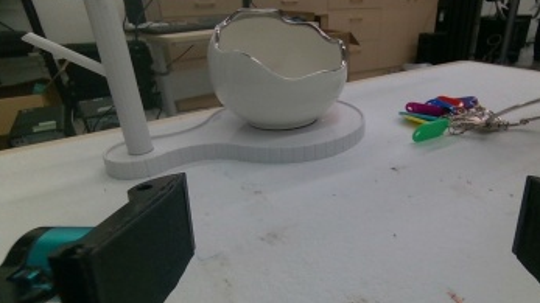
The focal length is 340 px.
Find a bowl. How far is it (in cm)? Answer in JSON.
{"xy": [276, 59], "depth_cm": 37.5}
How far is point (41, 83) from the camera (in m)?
1.984
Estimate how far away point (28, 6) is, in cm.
210.3
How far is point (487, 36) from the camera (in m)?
3.432
